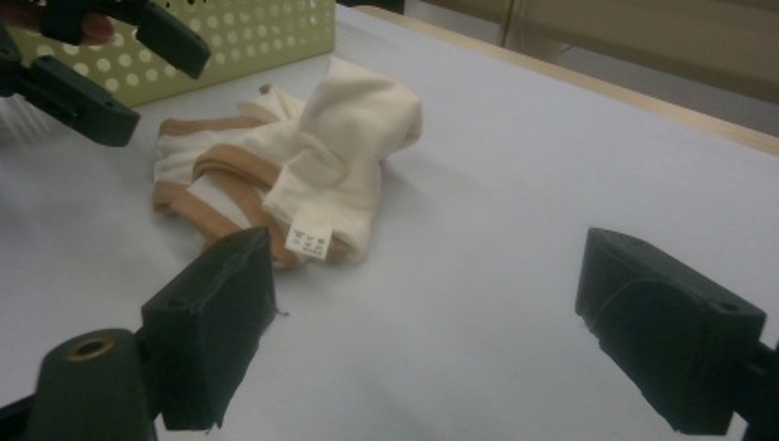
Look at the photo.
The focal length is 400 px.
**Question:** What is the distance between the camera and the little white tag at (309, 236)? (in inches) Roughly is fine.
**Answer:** 8

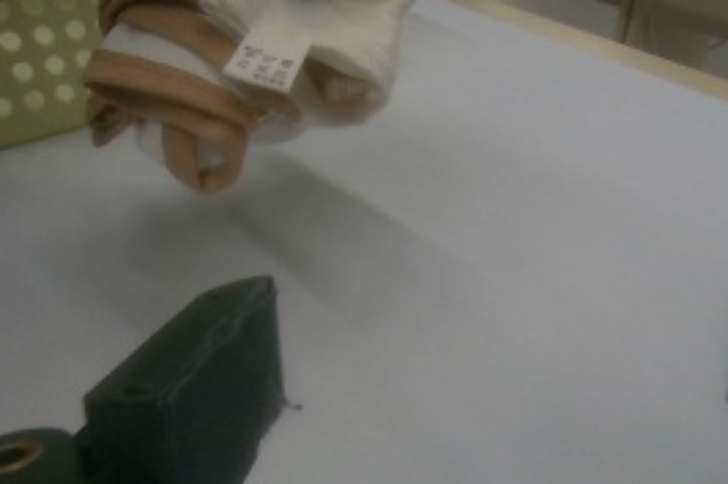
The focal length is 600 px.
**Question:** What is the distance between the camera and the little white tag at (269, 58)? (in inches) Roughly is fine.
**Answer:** 7

